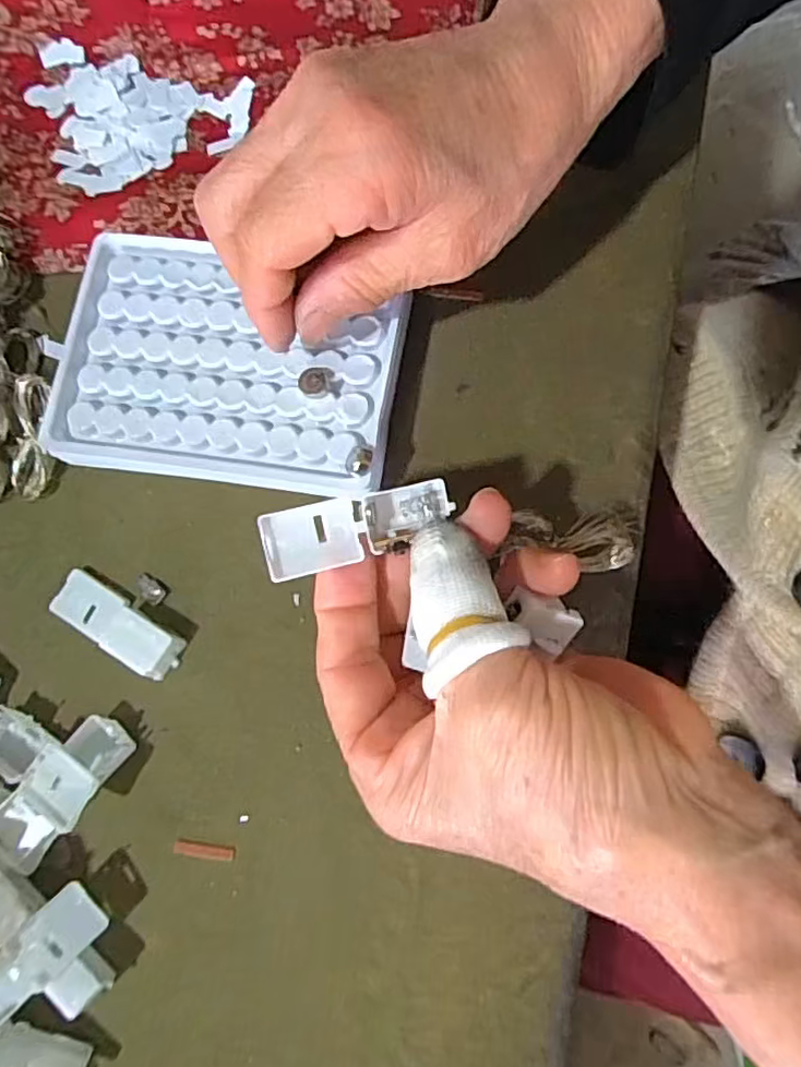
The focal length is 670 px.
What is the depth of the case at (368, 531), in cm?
19.4
